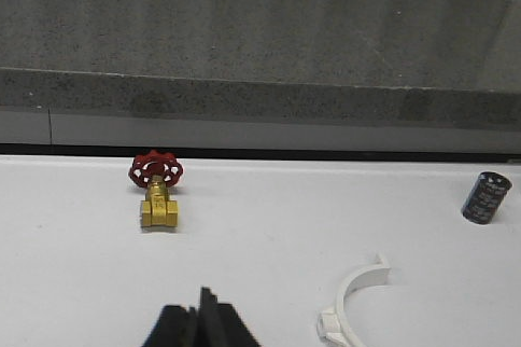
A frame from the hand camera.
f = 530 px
> distance camera the small black cylinder
Options: 28 cm | 52 cm | 97 cm | 182 cm
52 cm
> Work out how long the small black cylinder is.
Options: 5 cm | 11 cm
5 cm
